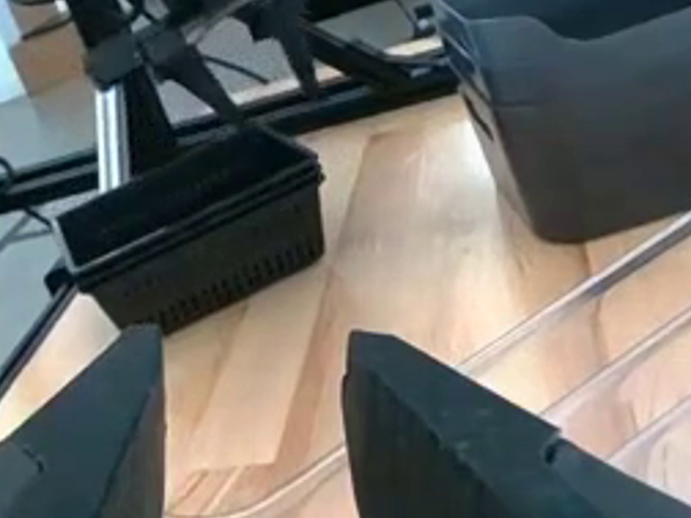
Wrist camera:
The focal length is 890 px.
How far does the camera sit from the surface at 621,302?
43.8 cm
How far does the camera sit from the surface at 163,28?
50.7 cm
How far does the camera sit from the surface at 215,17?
51.2 cm
